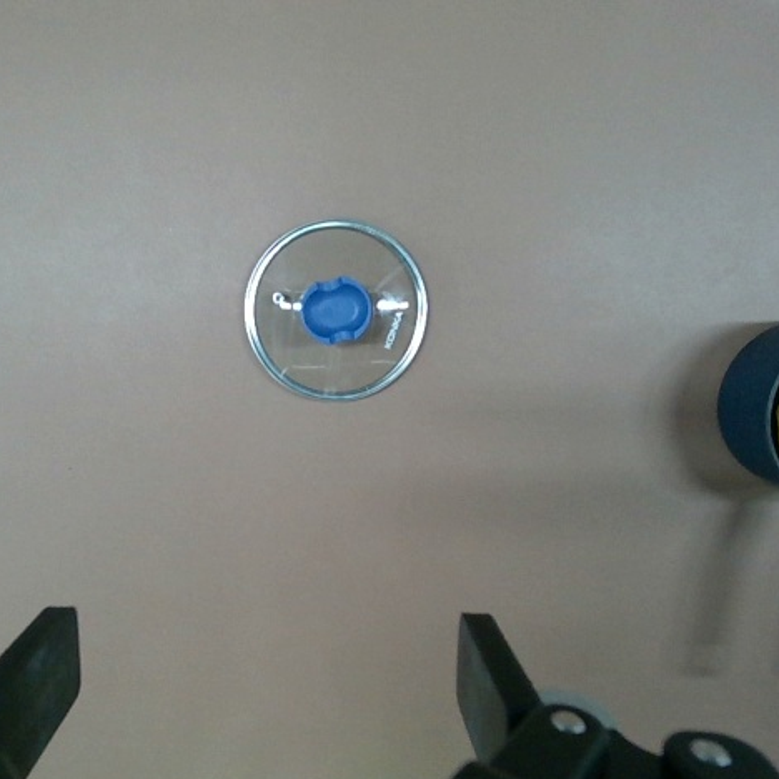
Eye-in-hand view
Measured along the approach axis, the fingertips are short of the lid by 415 mm.
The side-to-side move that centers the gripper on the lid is 32 mm right.
